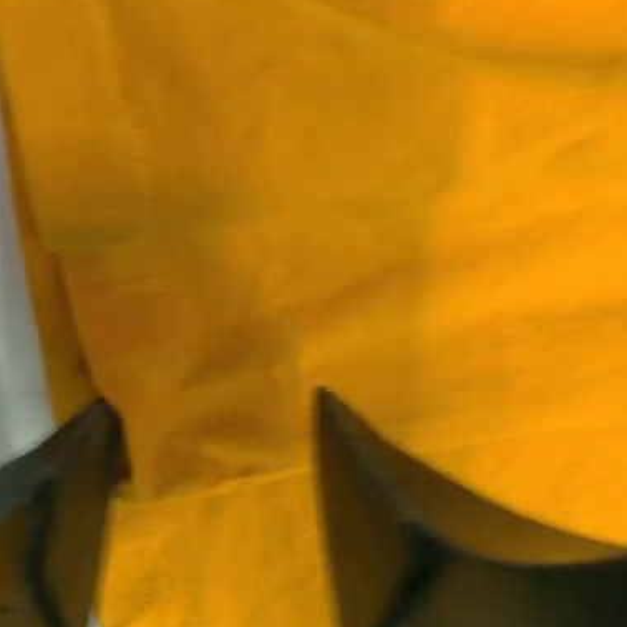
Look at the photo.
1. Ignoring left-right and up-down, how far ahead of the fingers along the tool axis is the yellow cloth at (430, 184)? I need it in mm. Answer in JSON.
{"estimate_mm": 43}
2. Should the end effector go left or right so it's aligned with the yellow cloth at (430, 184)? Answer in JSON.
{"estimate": "right"}
